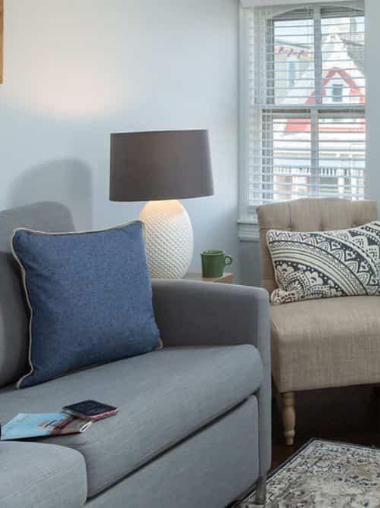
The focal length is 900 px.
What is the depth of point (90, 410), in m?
2.078
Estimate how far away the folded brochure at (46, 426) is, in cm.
199.9
